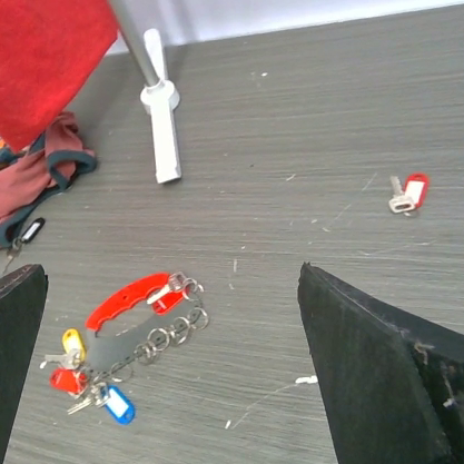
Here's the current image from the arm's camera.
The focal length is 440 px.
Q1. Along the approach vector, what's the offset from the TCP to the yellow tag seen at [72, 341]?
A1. 14.5 cm

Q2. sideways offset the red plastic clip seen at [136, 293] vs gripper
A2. Left by 4.6 cm

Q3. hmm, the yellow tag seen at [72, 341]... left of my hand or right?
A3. Left

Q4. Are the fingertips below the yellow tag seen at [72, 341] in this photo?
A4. No

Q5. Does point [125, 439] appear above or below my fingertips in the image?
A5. Below

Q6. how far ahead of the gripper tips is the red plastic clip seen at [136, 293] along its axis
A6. 19.2 cm

